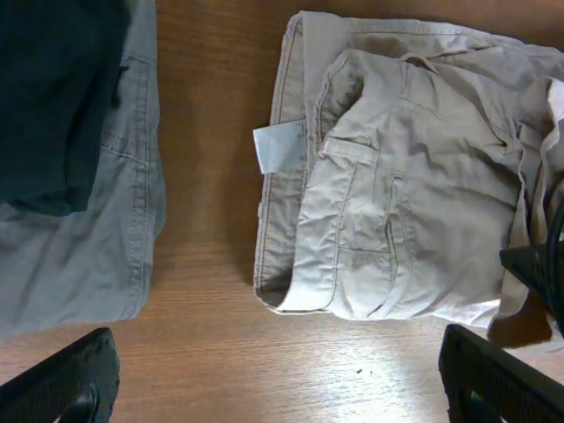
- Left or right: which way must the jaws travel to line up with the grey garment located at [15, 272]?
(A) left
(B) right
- (A)
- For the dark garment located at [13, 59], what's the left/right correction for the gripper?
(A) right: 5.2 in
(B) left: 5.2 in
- (B)
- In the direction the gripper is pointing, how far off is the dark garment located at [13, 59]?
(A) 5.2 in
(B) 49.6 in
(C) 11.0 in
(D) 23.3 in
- (A)
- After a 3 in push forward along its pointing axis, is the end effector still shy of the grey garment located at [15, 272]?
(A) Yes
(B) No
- (A)
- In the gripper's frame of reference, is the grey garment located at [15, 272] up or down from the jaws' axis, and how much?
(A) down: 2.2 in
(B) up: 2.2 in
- (A)
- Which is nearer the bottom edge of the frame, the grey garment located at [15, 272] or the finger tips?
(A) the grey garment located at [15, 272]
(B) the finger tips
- (B)
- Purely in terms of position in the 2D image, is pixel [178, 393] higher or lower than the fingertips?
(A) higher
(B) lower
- (B)
